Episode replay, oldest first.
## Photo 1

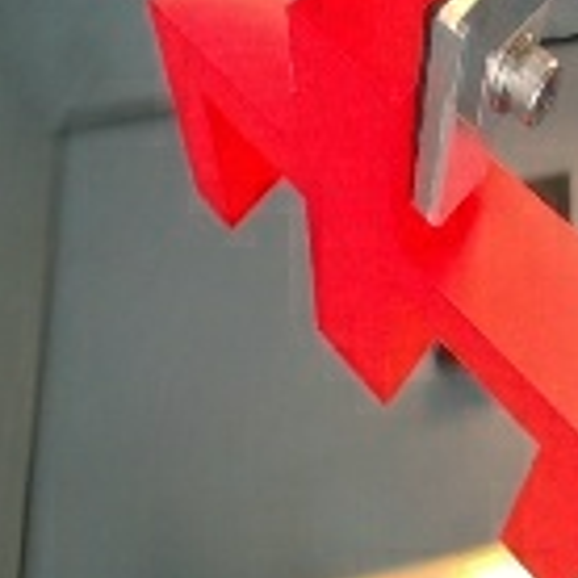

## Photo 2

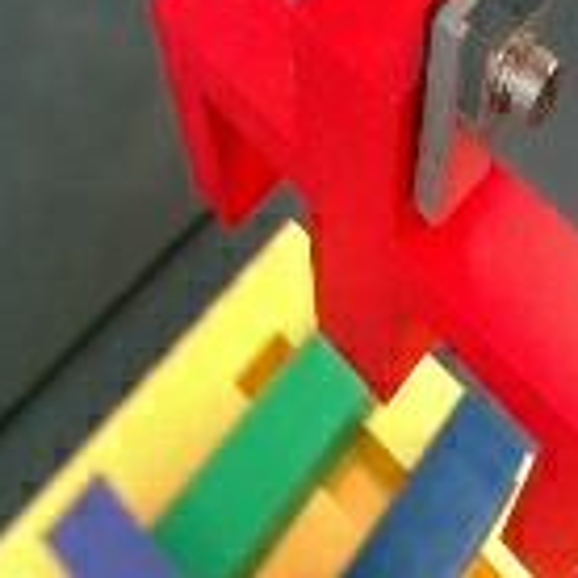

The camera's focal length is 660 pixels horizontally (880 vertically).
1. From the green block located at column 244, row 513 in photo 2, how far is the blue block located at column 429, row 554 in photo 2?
Best guess: 81 mm.
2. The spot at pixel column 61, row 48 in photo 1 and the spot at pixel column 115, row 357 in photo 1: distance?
approx 224 mm
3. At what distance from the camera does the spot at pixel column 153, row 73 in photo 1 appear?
I'd say 573 mm.
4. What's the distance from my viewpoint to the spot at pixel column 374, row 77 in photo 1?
That's 130 mm.
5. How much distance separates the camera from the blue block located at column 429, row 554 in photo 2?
280 mm from the camera.
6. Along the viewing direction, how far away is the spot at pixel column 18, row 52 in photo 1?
Its depth is about 568 mm.
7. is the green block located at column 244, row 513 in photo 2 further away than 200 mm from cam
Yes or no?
Yes
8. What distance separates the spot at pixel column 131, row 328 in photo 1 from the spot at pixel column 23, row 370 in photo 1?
Straight line: 74 mm.
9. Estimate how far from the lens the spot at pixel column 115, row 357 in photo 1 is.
It's roughly 475 mm from the lens.
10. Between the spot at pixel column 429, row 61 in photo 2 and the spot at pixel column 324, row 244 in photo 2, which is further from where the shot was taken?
The spot at pixel column 324, row 244 in photo 2, it's more distant.
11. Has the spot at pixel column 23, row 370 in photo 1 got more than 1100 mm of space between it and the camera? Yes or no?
No
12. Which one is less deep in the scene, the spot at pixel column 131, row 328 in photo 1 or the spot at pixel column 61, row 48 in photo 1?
The spot at pixel column 131, row 328 in photo 1 is nearer.
